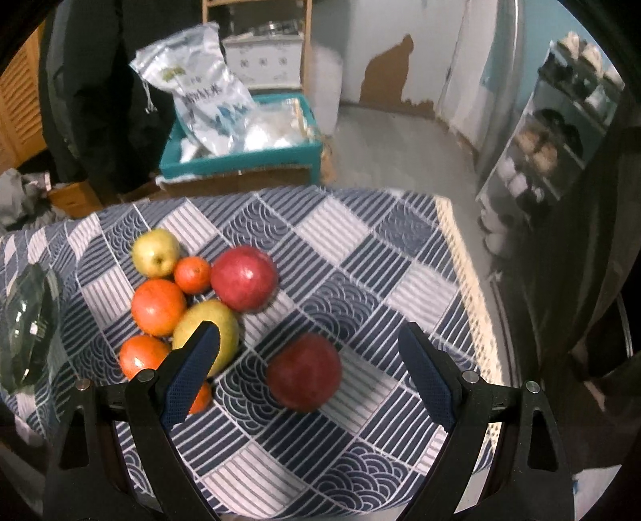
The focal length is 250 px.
Q: Tell me the distance from the viewpoint to the dark red apple located at (303, 372).
A: about 0.186 m
